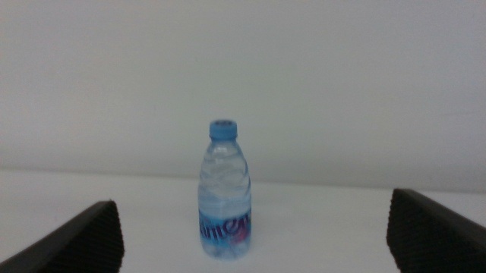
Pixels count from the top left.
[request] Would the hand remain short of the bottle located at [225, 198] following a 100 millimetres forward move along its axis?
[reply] Yes
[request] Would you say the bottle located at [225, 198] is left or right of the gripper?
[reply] Left
